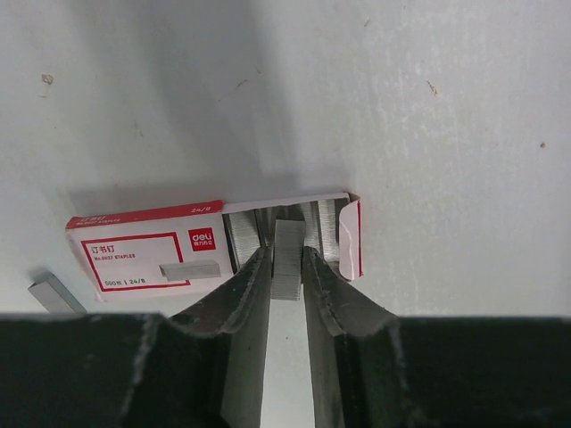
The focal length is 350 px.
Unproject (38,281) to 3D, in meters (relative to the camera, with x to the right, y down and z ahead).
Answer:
(-0.125, 0.032, 0.171)

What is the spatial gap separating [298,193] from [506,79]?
0.086 meters

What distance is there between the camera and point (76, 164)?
0.143m

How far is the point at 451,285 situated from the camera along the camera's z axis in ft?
0.538

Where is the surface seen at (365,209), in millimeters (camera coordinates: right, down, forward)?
(32, -3, 148)

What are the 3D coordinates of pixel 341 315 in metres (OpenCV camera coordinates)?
(0.012, 0.022, 0.078)

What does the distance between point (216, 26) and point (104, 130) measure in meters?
0.060

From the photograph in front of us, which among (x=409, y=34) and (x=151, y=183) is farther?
(x=151, y=183)

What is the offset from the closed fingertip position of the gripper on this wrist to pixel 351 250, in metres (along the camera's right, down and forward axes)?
(0.028, -0.003, -0.001)

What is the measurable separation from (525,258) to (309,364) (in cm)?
12.1

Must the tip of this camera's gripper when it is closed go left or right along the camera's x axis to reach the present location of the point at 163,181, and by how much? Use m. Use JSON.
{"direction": "left", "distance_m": 0.051}

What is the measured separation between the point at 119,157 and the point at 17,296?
0.102 meters

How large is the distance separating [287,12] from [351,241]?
88 mm

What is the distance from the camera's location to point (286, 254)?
14.6 cm

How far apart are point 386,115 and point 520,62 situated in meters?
0.048

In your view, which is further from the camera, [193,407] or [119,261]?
[119,261]

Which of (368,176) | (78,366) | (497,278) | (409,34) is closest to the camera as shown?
(78,366)

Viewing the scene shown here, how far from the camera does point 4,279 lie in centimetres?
17.2

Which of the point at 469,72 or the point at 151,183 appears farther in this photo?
the point at 151,183

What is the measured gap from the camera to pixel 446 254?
0.513 ft

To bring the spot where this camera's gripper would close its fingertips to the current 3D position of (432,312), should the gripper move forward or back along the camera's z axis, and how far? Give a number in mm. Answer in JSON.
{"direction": "forward", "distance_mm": 23}

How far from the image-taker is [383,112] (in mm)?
130

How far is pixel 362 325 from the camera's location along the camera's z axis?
0.070 m

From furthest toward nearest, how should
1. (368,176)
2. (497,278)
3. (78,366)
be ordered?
(497,278)
(368,176)
(78,366)

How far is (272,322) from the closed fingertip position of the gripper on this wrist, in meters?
0.049

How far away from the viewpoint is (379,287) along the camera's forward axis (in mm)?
166

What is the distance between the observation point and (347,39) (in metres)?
0.120
